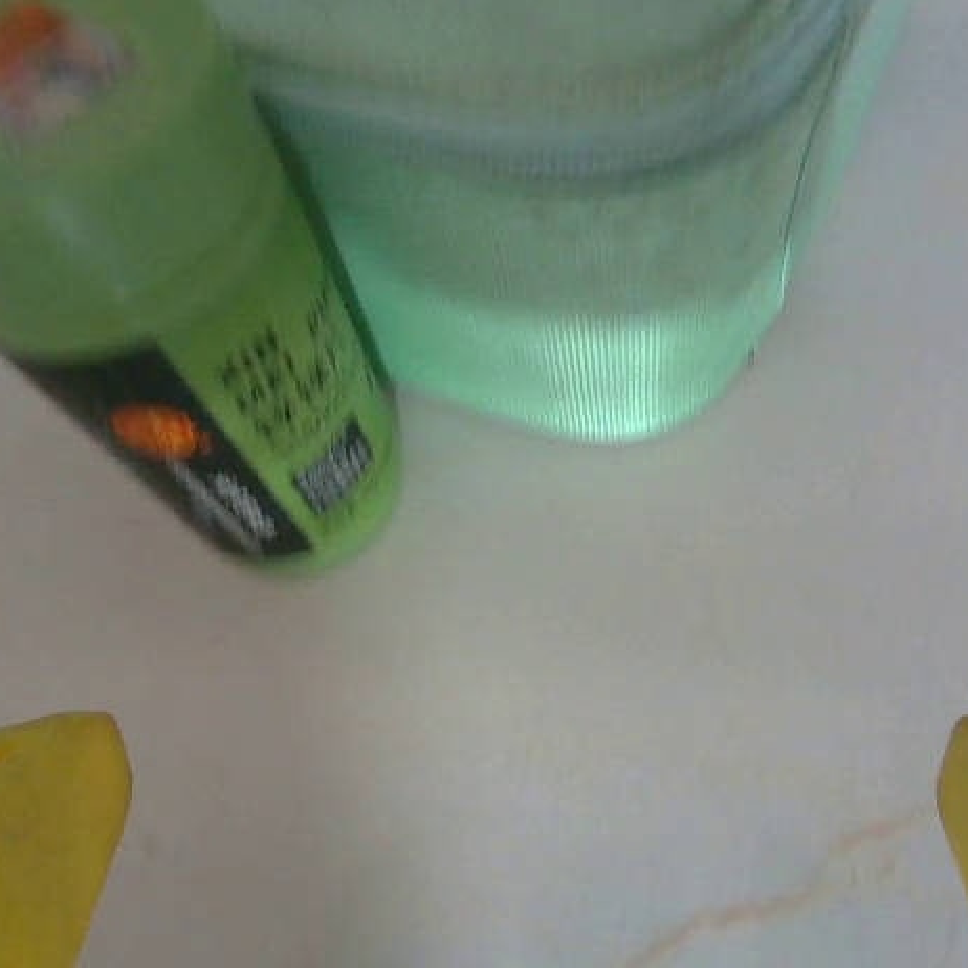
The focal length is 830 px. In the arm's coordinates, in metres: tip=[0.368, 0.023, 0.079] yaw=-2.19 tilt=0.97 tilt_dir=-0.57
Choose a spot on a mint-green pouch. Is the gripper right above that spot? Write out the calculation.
Mint-green pouch: at (568, 193)
Spot straight below the gripper: (556, 818)
Error right in the image ≈ 0.005 m
Error up in the image ≈ 0.077 m
Image right, in the arm's axes = (cos(yaw), sin(yaw)) = (cos(-2.19), sin(-2.19)) = (-0.580, -0.814)
Image up, in the arm's axes = (-sin(yaw), cos(yaw)) = (0.814, -0.580)
Move = error right × image right + error up × image up = 0.005 × (-0.580, -0.814) + 0.077 × (0.814, -0.580) = (0.060, -0.049) m
Goal = tip + move = (0.368, 0.023) + (0.060, -0.049) = (0.428, -0.026) m
Distance to move = √(0.060² + (-0.049)²) = 0.077 m
Lined up (within 0.02 m)? 0.077 ≥ 0.02, so no
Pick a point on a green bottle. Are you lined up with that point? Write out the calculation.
Green bottle: at (170, 277)
Spot straight below the gripper: (556, 818)
Error right in the image ≈ -0.045 m
Error up in the image ≈ 0.054 m
Image right, in the arm's axes = (cos(yaw), sin(yaw)) = (cos(-2.19), sin(-2.19)) = (-0.580, -0.814)
Image up, in the arm's axes = (-sin(yaw), cos(yaw)) = (0.814, -0.580)
Move = error right × image right + error up × image up = -0.045 × (-0.580, -0.814) + 0.054 × (0.814, -0.580) = (0.070, 0.005) m
Goal = tip + move = (0.368, 0.023) + (0.070, 0.005) = (0.438, 0.028) m
Distance to move = √(0.070² + 0.005²) = 0.070 m
Lined up (within 0.02 m)? 0.070 ≥ 0.02, so no
